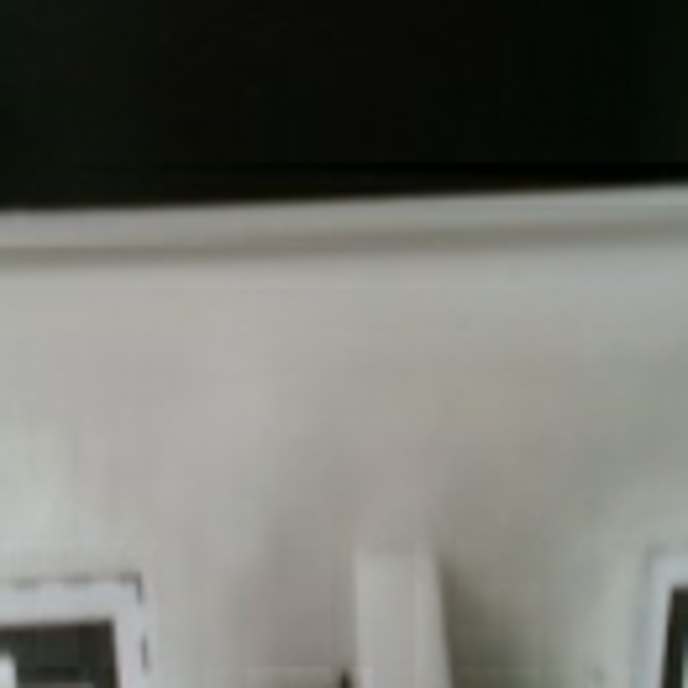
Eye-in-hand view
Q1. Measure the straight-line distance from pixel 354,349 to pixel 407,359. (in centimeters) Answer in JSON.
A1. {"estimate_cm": 0.7}

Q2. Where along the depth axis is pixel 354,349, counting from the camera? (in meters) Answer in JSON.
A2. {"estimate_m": 0.102}

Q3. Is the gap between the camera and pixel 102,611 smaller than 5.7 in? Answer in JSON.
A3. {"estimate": true}

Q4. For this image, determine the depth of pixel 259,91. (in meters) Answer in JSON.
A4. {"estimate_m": 0.127}

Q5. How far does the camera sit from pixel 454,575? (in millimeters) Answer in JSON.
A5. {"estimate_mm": 110}

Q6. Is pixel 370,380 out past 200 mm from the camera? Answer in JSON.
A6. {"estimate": false}

